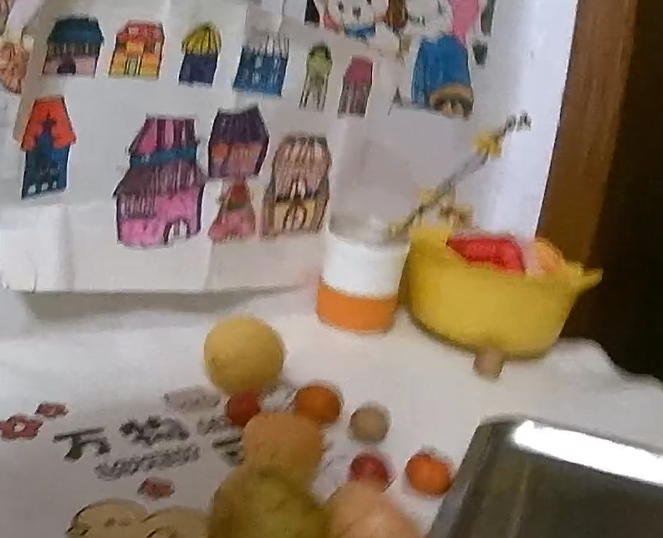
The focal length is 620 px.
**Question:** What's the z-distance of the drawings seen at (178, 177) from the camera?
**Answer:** 507 millimetres

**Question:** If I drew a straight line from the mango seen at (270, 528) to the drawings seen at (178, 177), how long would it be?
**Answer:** 340 millimetres

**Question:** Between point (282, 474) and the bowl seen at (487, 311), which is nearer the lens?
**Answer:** Point (282, 474)

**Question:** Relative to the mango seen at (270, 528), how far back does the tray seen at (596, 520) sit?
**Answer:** 109 millimetres

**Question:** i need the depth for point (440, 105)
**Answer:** 684 millimetres

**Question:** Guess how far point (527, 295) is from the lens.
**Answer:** 566 millimetres

